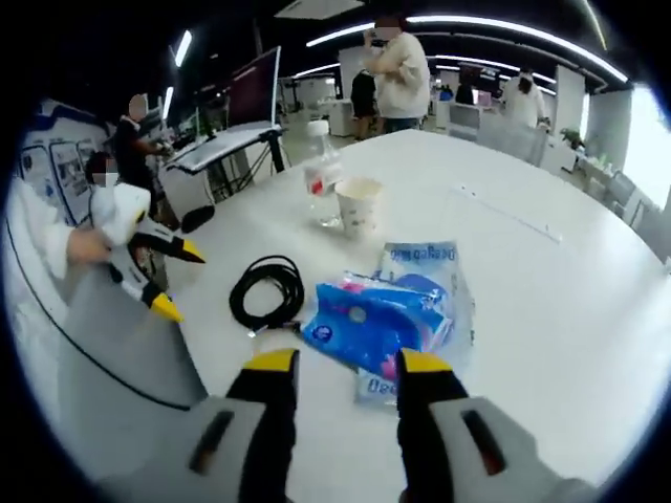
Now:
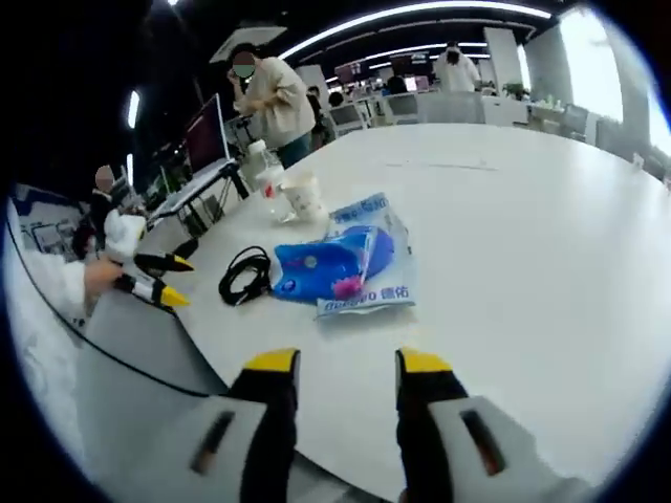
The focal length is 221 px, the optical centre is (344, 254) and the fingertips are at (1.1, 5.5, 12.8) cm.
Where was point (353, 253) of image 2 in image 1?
[415, 325]
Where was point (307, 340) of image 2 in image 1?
[338, 414]
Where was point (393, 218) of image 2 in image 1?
[461, 283]
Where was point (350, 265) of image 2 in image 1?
[407, 336]
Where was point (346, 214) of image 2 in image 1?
[406, 251]
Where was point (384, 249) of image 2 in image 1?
[446, 324]
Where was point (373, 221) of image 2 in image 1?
[436, 273]
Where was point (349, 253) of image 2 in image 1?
[410, 323]
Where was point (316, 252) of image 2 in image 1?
[368, 306]
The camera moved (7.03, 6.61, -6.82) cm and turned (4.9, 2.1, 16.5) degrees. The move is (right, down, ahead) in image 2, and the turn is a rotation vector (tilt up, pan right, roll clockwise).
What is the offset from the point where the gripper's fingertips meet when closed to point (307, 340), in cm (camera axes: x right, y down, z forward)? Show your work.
Match in image 1: (338, 414)
Lens distortion: too large to triangulate
Estimated depth ≈ 22.3 cm
Right of the camera ≈ -4.0 cm
Down from the camera ≈ 9.2 cm
From the fingertips = (right, down, depth) - fingertips = (-4.0, 9.2, 22.3) - (1.1, 5.5, 12.8) = (-5.1, 3.7, 9.5) cm
Is that point where the fingertips would close? no
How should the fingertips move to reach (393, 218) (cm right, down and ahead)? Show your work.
Match in image 1: (461, 283)
Lens distortion: too large to triangulate
Estimated depth ≈ 31.7 cm
Right of the camera ≈ 7.2 cm
Down from the camera ≈ -5.4 cm
From the fingertips = (right, down, depth) - fingertips = (7.2, -5.4, 31.7) - (1.1, 5.5, 12.8) = (6.1, -10.9, 18.9) cm
Is that point where the fingertips would close? no
